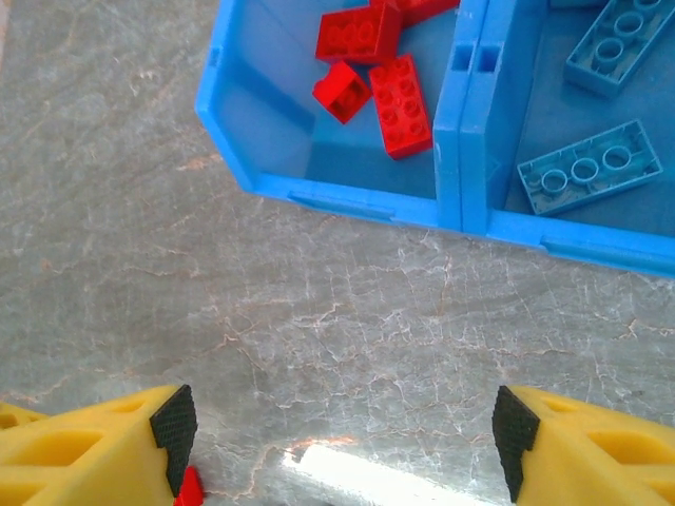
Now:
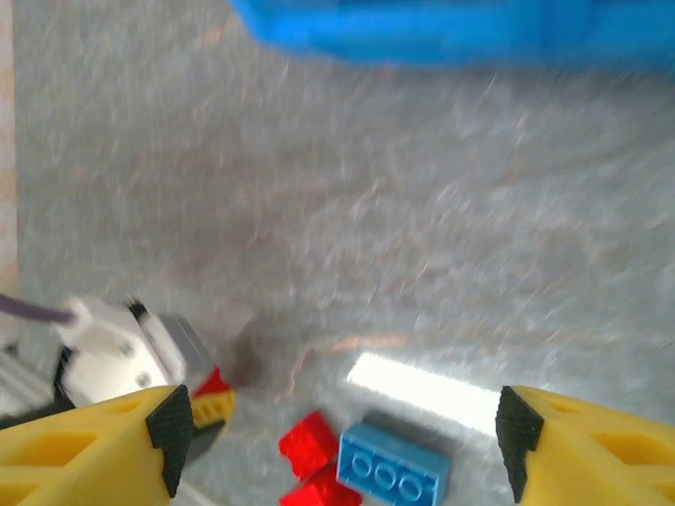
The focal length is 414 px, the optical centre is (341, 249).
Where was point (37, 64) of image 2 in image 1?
[12, 160]
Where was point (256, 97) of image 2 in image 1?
[233, 221]
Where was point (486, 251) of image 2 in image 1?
[424, 366]
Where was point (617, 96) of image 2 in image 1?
[513, 257]
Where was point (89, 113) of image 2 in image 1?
[63, 211]
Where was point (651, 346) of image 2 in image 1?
hidden
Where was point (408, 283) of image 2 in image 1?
[361, 390]
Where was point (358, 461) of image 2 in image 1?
out of view
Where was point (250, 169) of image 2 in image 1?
[223, 281]
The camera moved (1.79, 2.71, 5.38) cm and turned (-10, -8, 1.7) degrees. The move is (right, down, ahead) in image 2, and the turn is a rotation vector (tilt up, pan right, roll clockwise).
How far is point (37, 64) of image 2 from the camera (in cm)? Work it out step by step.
Same point in image 1: (12, 160)
Lens distortion: small
Corrected for the turn = (12, 160) rotated by (10, 8, -1.7) degrees = (81, 102)
Parallax in x = 81 − 37 = 44 px
Pixels from centre = 81 − 341 = -260 px
Depth = (focal length × move right − pixels from centre × move ahead) / parallax = (414 × 1.79 − (-260) × 5.38) / 44 = (741.06 − (-1398.8)) / 44 = 2139.86 / 44 = 48.6 cm
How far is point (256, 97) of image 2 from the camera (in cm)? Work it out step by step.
Same point in image 1: (233, 221)
Lens distortion: small
Corrected for the turn = (233, 221) rotated by (10, 8, -1.7) degrees = (289, 151)
Parallax in y = 151 − 97 = 54 px
Pixels from centre = 151 − 249 = -98 px
Depth = (focal length × move down − pixels from centre × move ahead) / parallax = (414 × 2.71 − (-98) × 5.38) / 54 = (1121.94 − (-527.24)) / 54 = 1649.18 / 54 = 30.5 cm
